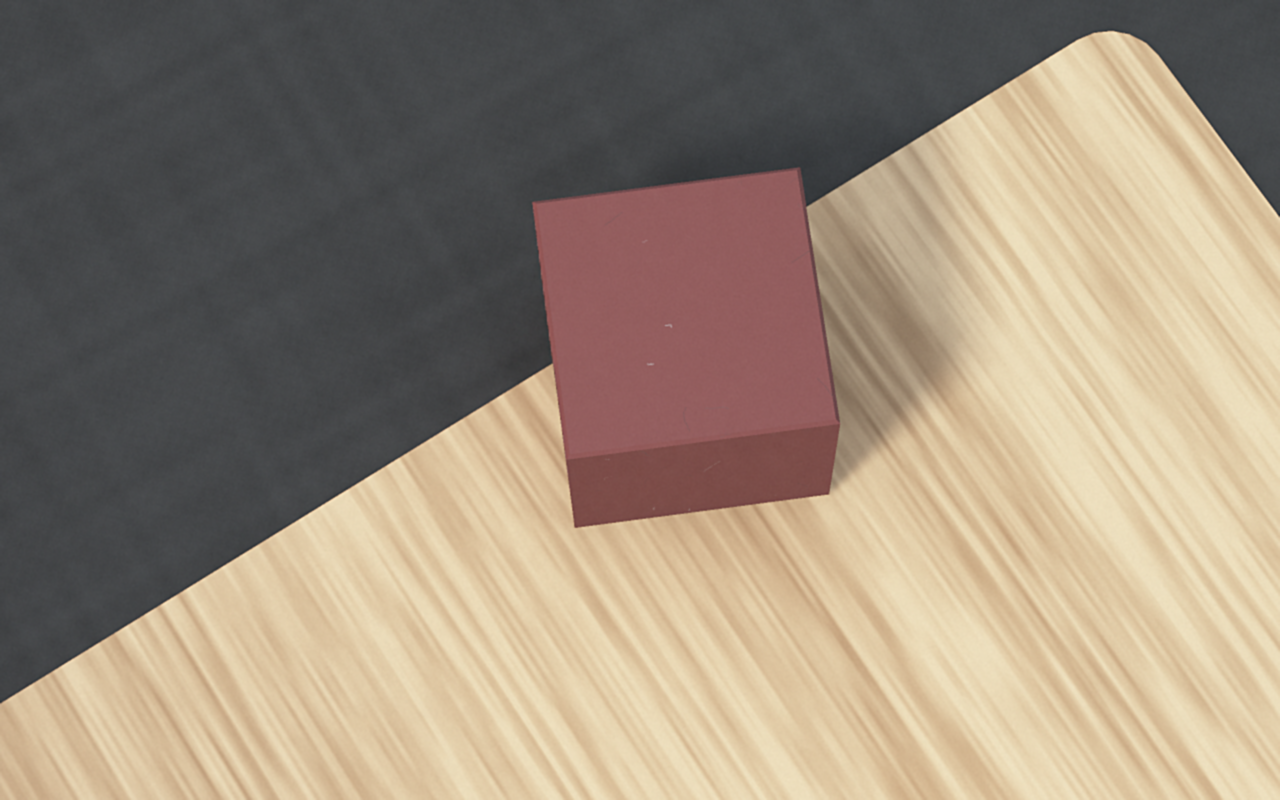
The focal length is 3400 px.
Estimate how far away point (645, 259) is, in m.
0.509
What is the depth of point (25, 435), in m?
0.545
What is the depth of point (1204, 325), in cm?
54.8
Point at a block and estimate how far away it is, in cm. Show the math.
Pixel: (688, 347)
Edges: (553, 365), (825, 329)
Size in pixels = √((825 - 553)² + (365 - 329)²) = 274 px
True size ≈ 4.1 cm
Distance = focal length × true size / size in pixels = 3400 × 4.1 / 274 = 50.9 cm
